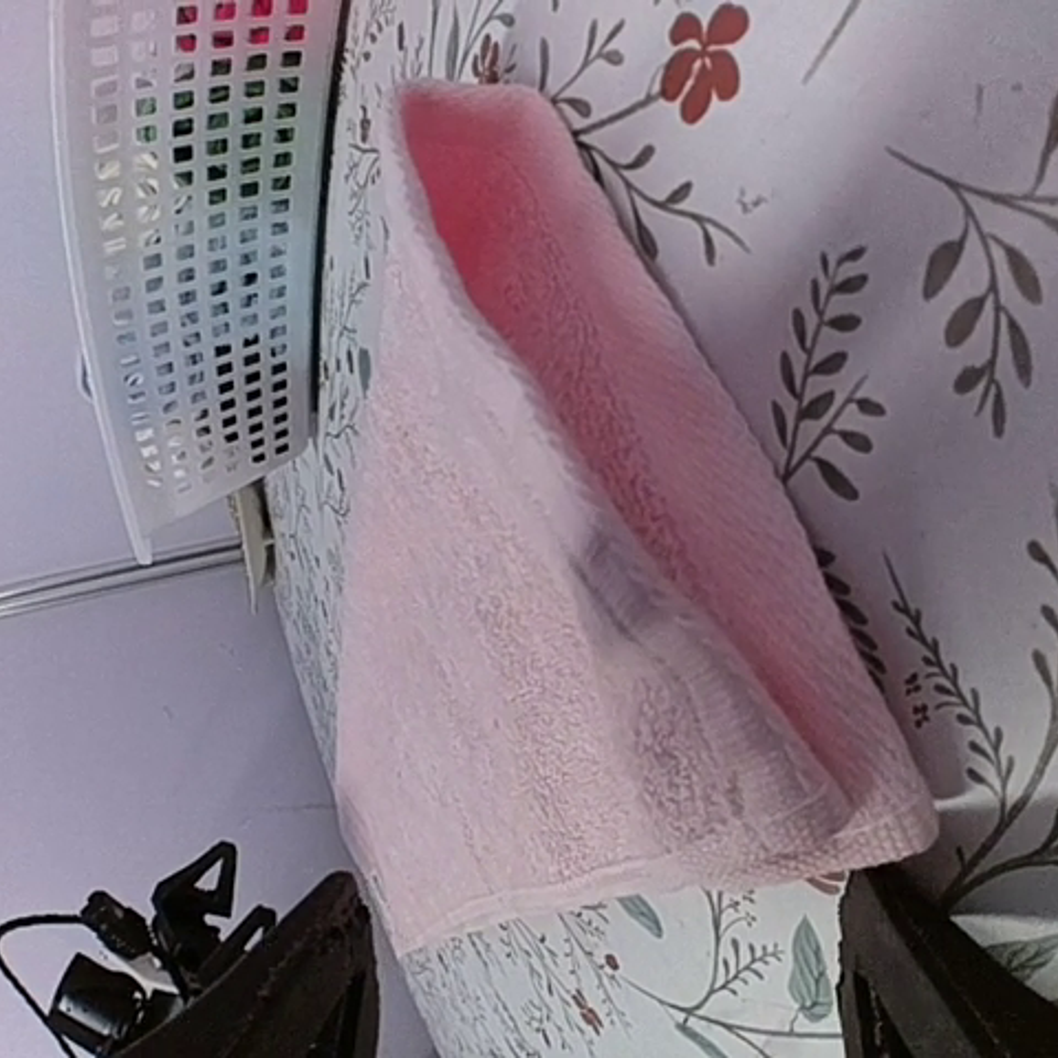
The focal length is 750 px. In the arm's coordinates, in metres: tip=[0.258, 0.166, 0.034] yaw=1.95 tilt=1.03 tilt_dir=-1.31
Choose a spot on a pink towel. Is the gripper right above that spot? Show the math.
Pink towel: pixel (631, 578)
Where the gripper would land: (698, 865)
Error right in the image ≈ -0.018 m
Error up in the image ≈ 0.038 m
Image right, in the arm's axes = (cos(yaw), sin(yaw)) = (cos(1.95), sin(1.95)) = (-0.370, 0.929)
Image up, in the arm's axes = (-sin(yaw), cos(yaw)) = (-0.929, -0.370)
Move = error right * image right + error up * image up = -0.018 * (-0.370, 0.929) + 0.038 * (-0.929, -0.370) = (-0.029, -0.031) m
New position = tip + move = (0.258, 0.166) + (-0.029, -0.031) = (0.229, 0.135) m
Length of the move = sqrt((-0.029)^2 + (-0.031)^2) = 0.042 m
Lined up (within 0.02 m)? 0.042 >= 0.02, so no
